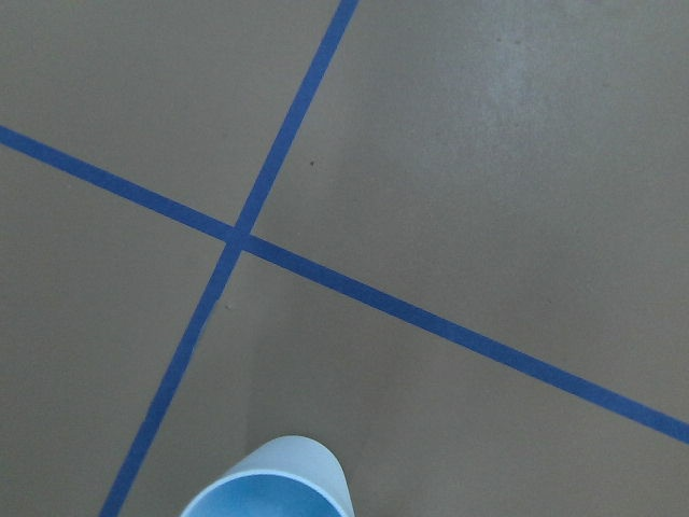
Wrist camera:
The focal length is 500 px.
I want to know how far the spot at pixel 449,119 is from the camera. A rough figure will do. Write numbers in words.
two hundred eighty-four millimetres
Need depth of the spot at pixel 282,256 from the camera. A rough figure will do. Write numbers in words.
two hundred eighty-two millimetres
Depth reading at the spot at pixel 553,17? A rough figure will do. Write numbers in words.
two hundred eighty-six millimetres
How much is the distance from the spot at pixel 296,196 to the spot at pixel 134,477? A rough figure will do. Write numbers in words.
one hundred eighty-two millimetres
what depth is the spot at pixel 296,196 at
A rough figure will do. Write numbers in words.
two hundred eighty-five millimetres
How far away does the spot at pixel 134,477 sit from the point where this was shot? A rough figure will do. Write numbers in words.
two hundred seventy-seven millimetres
